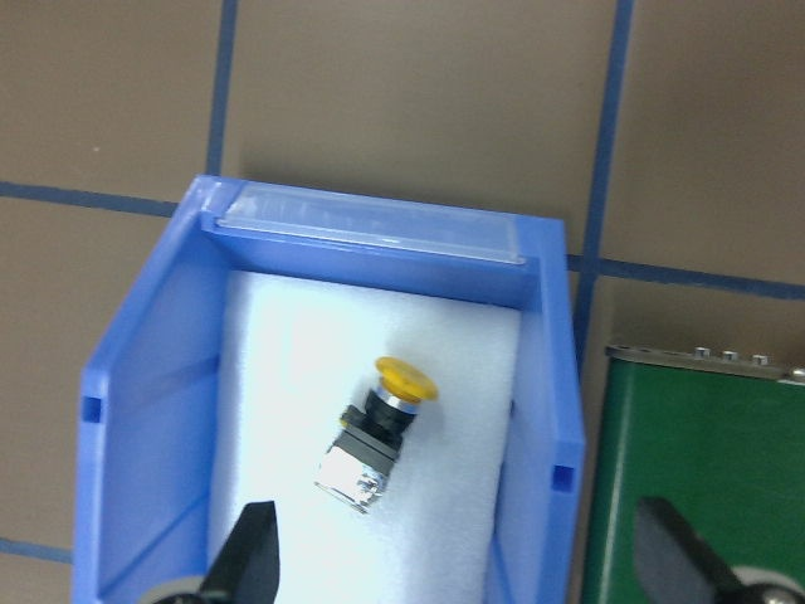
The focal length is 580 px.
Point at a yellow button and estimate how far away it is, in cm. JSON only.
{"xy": [404, 380], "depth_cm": 30.1}
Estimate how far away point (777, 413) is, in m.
0.29
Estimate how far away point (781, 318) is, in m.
0.35
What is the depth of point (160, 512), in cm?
29.8
